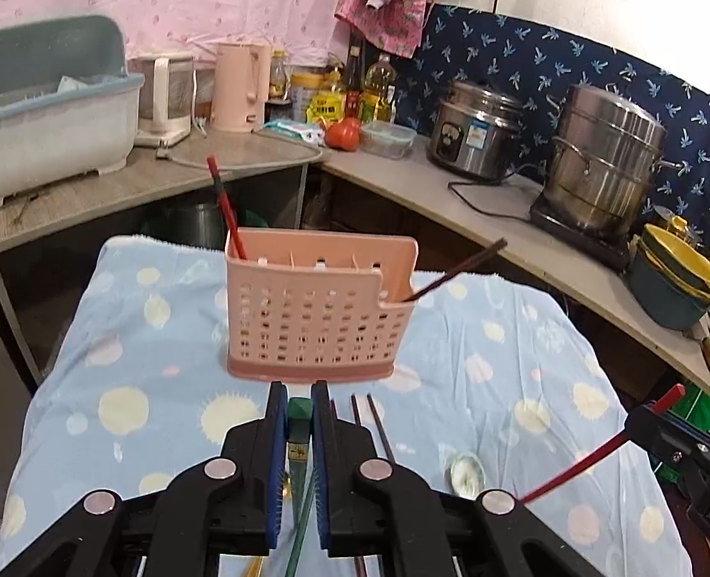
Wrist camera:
What distance separates the steamer pot at (600, 168) from the L-shaped counter at (426, 180)?
A. 44.0 centimetres
B. 63.1 centimetres
C. 30.7 centimetres
A.
How much depth separates the dish tub at (40, 128) from the steamer pot at (600, 168)?
A. 12.6 centimetres
B. 60.2 centimetres
C. 5.7 centimetres
D. 27.5 centimetres
D.
The pink kettle at (239, 85) and the pink perforated utensil holder at (316, 315): distance?
A. 123.0 centimetres
B. 50.2 centimetres
C. 78.6 centimetres
C.
What's the distance from my viewpoint to the rice cooker at (475, 135)?
A. 46.2 centimetres
B. 97.9 centimetres
B.
Estimate how far from the lens the blue spotted cloth at (144, 386) is.
A. 35.1 centimetres
B. 7.6 centimetres
C. 75.6 centimetres
D. 16.3 centimetres
A.
Estimate depth: the L-shaped counter at (426, 180).
A. 96.8 centimetres
B. 45.5 centimetres
A.
Find the depth of the pink kettle at (239, 85).
A. 59.2 centimetres
B. 87.8 centimetres
B.
Compare the depth of the green chopstick at (290, 565) and the spot at pixel (360, 154). Which is farther?
A. the spot at pixel (360, 154)
B. the green chopstick at (290, 565)
A.
